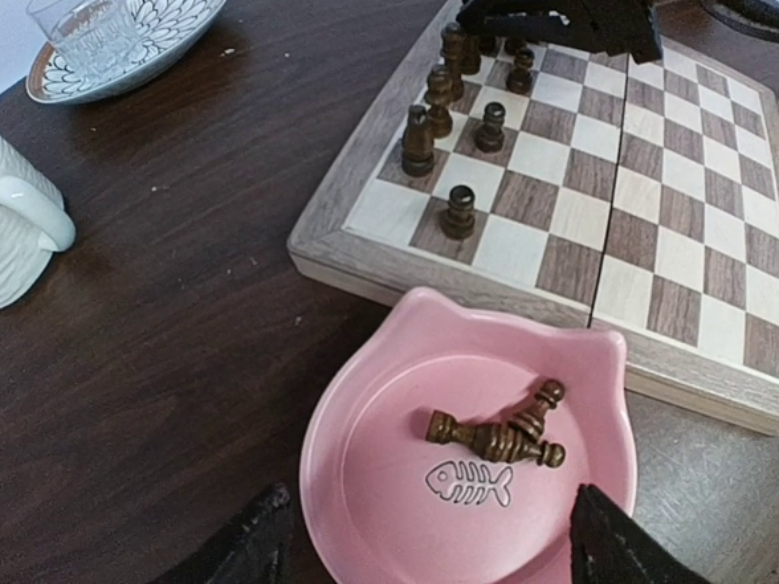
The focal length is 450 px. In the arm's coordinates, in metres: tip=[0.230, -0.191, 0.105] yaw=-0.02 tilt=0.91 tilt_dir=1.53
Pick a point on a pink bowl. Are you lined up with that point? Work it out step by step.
Pink bowl: pixel (394, 514)
Where the gripper would land if lowered straight down: (425, 503)
Error right in the picture ≈ -0.013 m
Error up in the picture ≈ -0.005 m
Picture right, in the arm's axes = (cos(yaw), sin(yaw)) = (cos(-0.02), sin(-0.02)) = (1.000, -0.020)
Picture up, in the arm's axes = (-sin(yaw), cos(yaw)) = (0.020, 1.000)
Move = error right × picture right + error up × picture up = -0.013 × (1.000, -0.020) + (-0.005) × (0.020, 1.000) = (-0.013, -0.005) m
New position = tip + move = (0.230, -0.191) + (-0.013, -0.005) = (0.217, -0.196) m
Distance to move = √((-0.013)² + (-0.005)²) = 0.014 m
Lined up (within 0.02 m)? 0.014 < 0.02, so yes
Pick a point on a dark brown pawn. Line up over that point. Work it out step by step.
Dark brown pawn: pixel (488, 134)
Where the gripper would land if lowered straight down: (425, 503)
Error right in the picture ≈ 0.029 m
Error up in the picture ≈ 0.173 m
Picture right, in the arm's axes = (cos(yaw), sin(yaw)) = (cos(-0.02), sin(-0.02)) = (1.000, -0.020)
Picture up, in the arm's axes = (-sin(yaw), cos(yaw)) = (0.020, 1.000)
Move = error right × picture right + error up × picture up = 0.029 × (1.000, -0.020) + 0.173 × (0.020, 1.000) = (0.032, 0.172) m
New position = tip + move = (0.230, -0.191) + (0.032, 0.172) = (0.262, -0.019) m
Distance to move = √(0.032² + 0.172²) = 0.175 m
Already lined up (within 0.02 m)? 0.175 ≥ 0.02, so no
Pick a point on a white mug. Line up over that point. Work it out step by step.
White mug: pixel (43, 223)
Where the gripper would land if lowered straight down: (425, 503)
Error right in the picture ≈ -0.211 m
Error up in the picture ≈ 0.112 m
Picture right, in the arm's axes = (cos(yaw), sin(yaw)) = (cos(-0.02), sin(-0.02)) = (1.000, -0.020)
Picture up, in the arm's axes = (-sin(yaw), cos(yaw)) = (0.020, 1.000)
Move = error right × picture right + error up × picture up = -0.211 × (1.000, -0.020) + 0.112 × (0.020, 1.000) = (-0.209, 0.116) m
New position = tip + move = (0.230, -0.191) + (-0.209, 0.116) = (0.021, -0.075) m
Distance to move = √((-0.209)² + 0.116²) = 0.239 m
Already lined up (within 0.02 m)? 0.239 ≥ 0.02, so no
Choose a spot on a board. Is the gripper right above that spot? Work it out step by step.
Board: pixel (637, 213)
Where the gripper would land if lowered straight down: (425, 503)
Error right in the picture ≈ 0.109 m
Error up in the picture ≈ 0.135 m
Picture right, in the arm's axes = (cos(yaw), sin(yaw)) = (cos(-0.02), sin(-0.02)) = (1.000, -0.020)
Picture up, in the arm's axes = (-sin(yaw), cos(yaw)) = (0.020, 1.000)
Move = error right × picture right + error up × picture up = 0.109 × (1.000, -0.020) + 0.135 × (0.020, 1.000) = (0.112, 0.133) m
New position = tip + move = (0.230, -0.191) + (0.112, 0.133) = (0.342, -0.058) m
Distance to move = √(0.112² + 0.133²) = 0.174 m
Lined up (within 0.02 m)? 0.174 ≥ 0.02, so no
